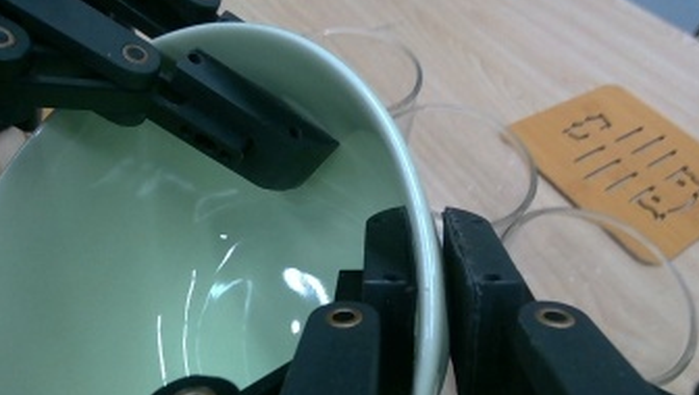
[request] how far between point (x=175, y=84) and point (x=94, y=67)
Use cm.
[reply] 1.8 cm
[request] how far between point (x=36, y=9) and point (x=681, y=240)
[a] 7.1 cm
[b] 15.3 cm
[c] 33.0 cm
[d] 3.3 cm
[reply] c
[request] how far between point (x=541, y=308) and point (x=138, y=275)
[a] 24.8 cm
[b] 12.5 cm
[c] 6.3 cm
[reply] b
[request] Can you tell how far point (x=175, y=84) is from the camera?
[a] 9.5 cm
[b] 24.8 cm
[c] 5.9 cm
[d] 15.3 cm
[reply] a
[request] For this image, determine the depth of point (x=541, y=308).
[a] 6.7 cm
[b] 3.7 cm
[c] 12.1 cm
[d] 22.1 cm
[reply] a
[request] Is point (x=681, y=240) nearer than 70 cm to the camera or not?
[a] No
[b] Yes
[reply] b
[request] Report the depth value at point (x=227, y=344).
[a] 4.0 cm
[b] 10.4 cm
[c] 16.6 cm
[d] 6.5 cm
[reply] c
